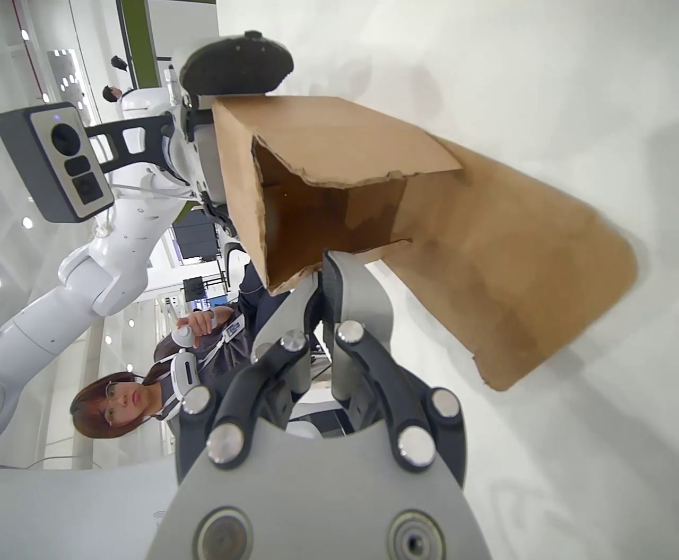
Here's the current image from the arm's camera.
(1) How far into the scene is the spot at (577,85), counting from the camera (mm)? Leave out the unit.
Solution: 62
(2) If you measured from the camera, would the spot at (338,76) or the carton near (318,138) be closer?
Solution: carton near (318,138)
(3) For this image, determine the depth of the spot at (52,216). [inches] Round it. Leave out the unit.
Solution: 6
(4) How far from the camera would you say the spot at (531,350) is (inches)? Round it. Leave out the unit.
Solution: 4
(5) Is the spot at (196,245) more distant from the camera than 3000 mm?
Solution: yes
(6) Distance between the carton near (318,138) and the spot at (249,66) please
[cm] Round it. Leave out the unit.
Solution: 7
